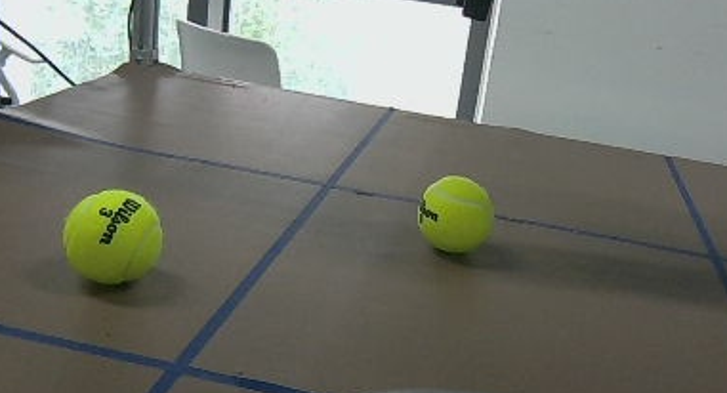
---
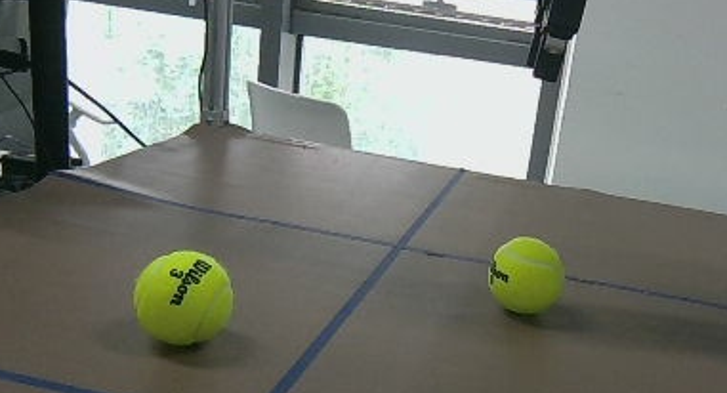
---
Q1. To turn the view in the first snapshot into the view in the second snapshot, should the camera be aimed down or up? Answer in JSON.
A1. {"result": "up"}

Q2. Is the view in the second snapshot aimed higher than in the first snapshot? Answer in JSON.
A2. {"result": "yes"}

